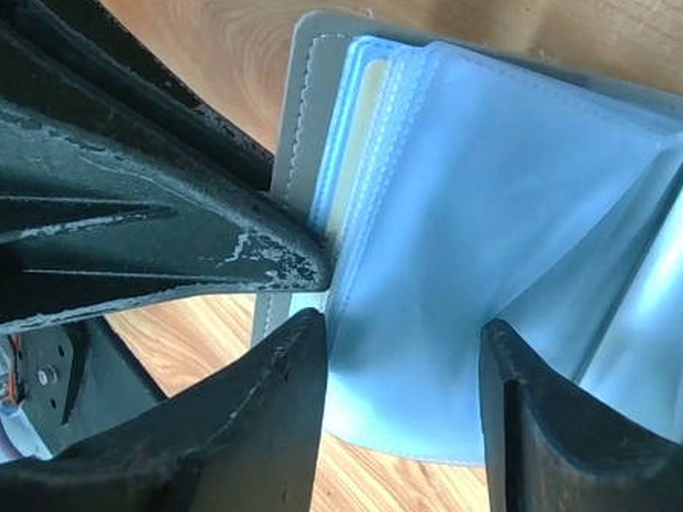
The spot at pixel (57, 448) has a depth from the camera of 0.402 meters.
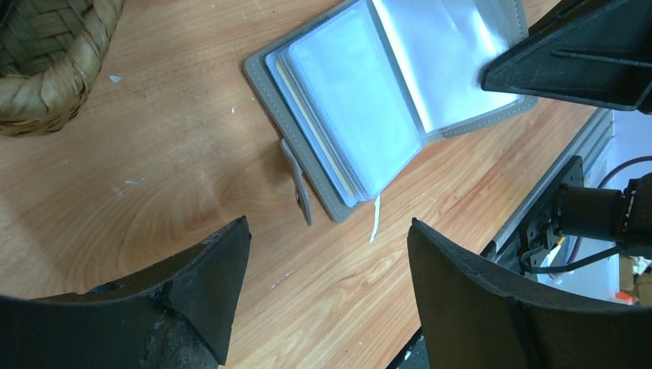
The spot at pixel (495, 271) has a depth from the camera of 0.090 meters.
